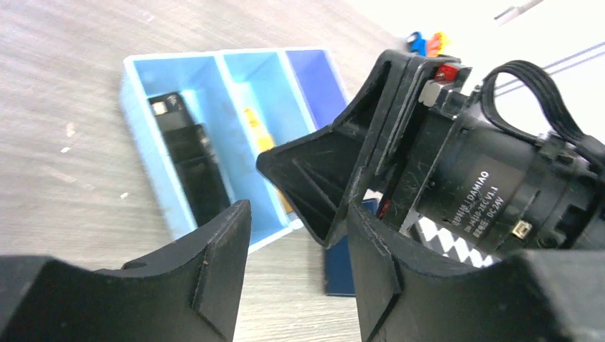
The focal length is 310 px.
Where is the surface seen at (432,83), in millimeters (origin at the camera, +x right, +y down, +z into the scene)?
(52, -36, 124)

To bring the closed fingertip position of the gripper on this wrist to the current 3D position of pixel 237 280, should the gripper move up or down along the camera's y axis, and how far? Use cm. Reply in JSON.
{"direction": "down", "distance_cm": 2.2}

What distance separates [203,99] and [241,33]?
133mm

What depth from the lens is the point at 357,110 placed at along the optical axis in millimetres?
140

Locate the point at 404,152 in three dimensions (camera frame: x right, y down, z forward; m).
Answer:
(0.048, -0.009, 0.146)

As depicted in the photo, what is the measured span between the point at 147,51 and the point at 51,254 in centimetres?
20.0

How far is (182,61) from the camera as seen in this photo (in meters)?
0.254

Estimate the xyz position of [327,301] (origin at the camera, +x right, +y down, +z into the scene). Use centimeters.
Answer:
(2.9, 15.3, 36.0)

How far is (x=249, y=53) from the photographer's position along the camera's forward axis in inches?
11.52

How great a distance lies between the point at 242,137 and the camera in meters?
0.283

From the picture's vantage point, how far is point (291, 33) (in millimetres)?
440

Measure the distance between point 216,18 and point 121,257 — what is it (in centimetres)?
28.3

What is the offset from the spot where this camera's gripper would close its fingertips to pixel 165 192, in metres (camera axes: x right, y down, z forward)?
(-0.109, -0.001, 0.101)

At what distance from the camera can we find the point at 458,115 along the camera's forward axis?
12.4cm

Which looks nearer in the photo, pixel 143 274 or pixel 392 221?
pixel 143 274

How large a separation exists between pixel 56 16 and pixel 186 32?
0.114 metres

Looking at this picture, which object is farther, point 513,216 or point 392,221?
point 392,221

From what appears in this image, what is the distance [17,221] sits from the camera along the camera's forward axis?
21.6cm

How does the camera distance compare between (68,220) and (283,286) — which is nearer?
(68,220)

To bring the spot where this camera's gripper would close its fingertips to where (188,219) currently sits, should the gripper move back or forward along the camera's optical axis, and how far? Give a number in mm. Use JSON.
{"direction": "forward", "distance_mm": 72}

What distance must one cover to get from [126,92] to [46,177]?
0.287 ft

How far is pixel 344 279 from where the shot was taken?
37.0 cm

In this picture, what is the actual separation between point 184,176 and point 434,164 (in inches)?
8.52

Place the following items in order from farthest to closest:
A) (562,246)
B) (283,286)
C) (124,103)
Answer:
(283,286) → (124,103) → (562,246)

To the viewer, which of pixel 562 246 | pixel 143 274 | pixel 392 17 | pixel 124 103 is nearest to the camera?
pixel 143 274

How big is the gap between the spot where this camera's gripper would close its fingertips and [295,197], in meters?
0.032

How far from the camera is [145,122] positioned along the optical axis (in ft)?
0.738
